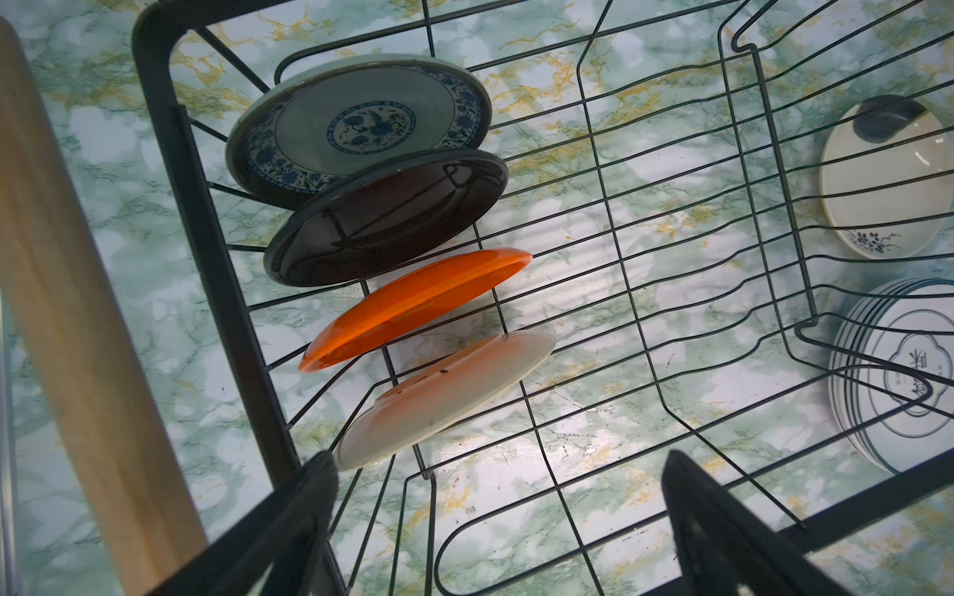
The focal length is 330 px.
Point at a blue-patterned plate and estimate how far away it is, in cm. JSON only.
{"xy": [361, 129], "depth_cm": 19.6}
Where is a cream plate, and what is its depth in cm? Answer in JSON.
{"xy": [448, 398], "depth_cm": 16.4}
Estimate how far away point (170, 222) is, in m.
0.27
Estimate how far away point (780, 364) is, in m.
0.34
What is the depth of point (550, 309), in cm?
30.8
